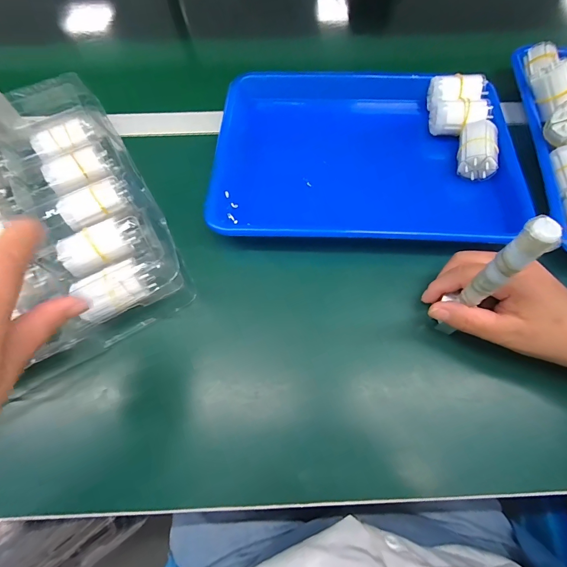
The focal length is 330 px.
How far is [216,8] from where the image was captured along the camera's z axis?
1.258m

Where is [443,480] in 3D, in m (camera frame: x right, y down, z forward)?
(0.201, 0.245, 0.405)

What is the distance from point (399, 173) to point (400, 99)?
101 millimetres

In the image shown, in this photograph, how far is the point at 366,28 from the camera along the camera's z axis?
1.457 metres

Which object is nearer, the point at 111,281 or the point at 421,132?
the point at 111,281

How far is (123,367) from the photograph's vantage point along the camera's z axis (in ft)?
1.390

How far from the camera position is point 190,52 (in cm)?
132.7

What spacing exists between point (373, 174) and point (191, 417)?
1.319 feet

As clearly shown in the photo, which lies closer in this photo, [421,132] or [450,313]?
[450,313]

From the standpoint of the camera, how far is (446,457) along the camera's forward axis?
1.333 feet

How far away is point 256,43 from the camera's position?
56.75 inches

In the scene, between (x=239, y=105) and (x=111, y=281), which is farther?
(x=239, y=105)

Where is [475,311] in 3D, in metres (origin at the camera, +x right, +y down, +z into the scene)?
(0.152, 0.022, 0.252)

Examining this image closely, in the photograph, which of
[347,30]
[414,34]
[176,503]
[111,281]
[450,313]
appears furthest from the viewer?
[347,30]

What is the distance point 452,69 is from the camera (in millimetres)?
1295

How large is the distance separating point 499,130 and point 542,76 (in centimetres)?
8.2

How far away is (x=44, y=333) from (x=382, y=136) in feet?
1.353

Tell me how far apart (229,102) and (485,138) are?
297mm

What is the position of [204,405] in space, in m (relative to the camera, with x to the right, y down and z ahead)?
(-0.106, 0.167, 0.470)

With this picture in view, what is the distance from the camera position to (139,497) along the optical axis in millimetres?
384

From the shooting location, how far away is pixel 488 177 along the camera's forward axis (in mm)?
352

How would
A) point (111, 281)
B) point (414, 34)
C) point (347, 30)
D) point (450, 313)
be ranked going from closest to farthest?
point (450, 313)
point (111, 281)
point (414, 34)
point (347, 30)

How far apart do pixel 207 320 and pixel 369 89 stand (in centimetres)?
38.9
